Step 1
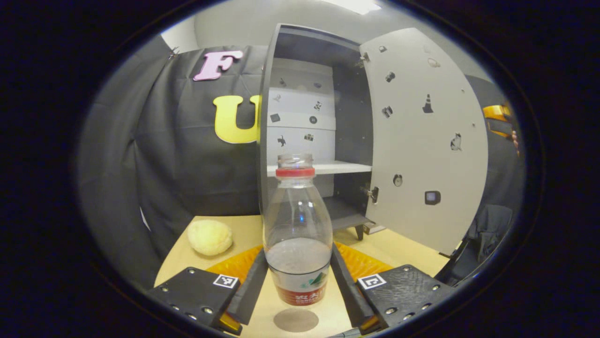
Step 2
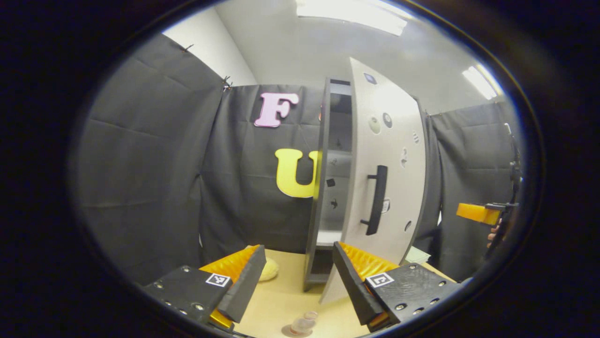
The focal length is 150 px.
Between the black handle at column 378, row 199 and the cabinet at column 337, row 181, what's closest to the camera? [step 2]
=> The black handle.
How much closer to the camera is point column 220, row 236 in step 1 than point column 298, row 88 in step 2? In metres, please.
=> 0.595 m.
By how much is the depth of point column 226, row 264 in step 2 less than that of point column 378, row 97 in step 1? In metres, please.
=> 0.315 m.
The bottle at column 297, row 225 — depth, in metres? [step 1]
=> Approximately 0.102 m.
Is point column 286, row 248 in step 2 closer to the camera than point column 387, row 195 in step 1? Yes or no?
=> No.
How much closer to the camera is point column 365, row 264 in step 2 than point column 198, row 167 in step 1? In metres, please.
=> 0.552 m.
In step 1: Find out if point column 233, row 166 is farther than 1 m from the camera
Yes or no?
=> No.
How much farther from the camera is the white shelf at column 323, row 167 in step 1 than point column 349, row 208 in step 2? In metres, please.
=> 0.234 m.
